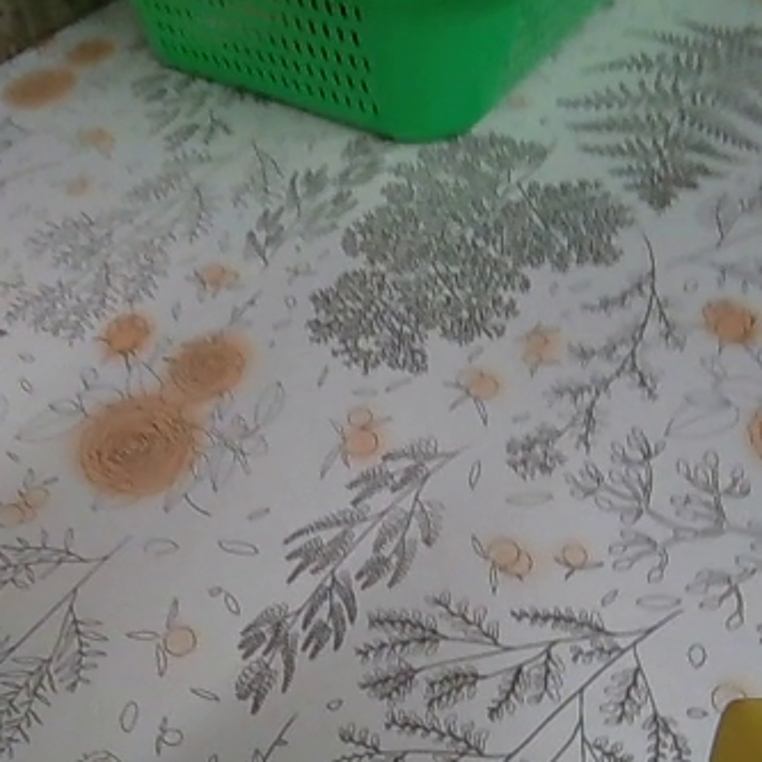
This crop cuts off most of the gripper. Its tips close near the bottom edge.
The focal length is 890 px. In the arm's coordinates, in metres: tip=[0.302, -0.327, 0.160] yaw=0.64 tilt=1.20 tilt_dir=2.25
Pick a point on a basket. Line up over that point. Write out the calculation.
Basket: at (406, 30)
Spot straight below the gripper: below the image
Error right in the image ≈ 0.051 m
Error up in the image ≈ 0.306 m
Image right, in the arm's axes = (cos(yaw), sin(yaw)) = (cos(0.64), sin(0.64)) = (0.802, 0.597)
Image up, in the arm's axes = (-sin(yaw), cos(yaw)) = (-0.597, 0.802)
Move = error right × image right + error up × image up = 0.051 × (0.802, 0.597) + 0.306 × (-0.597, 0.802) = (-0.142, 0.276) m
New position = tip + move = (0.302, -0.327) + (-0.142, 0.276) = (0.160, -0.051) m
Length of the move = √((-0.142)² + 0.276²) = 0.310 m
Lined up before the move (within 0.02 m)? 0.310 ≥ 0.02, so no
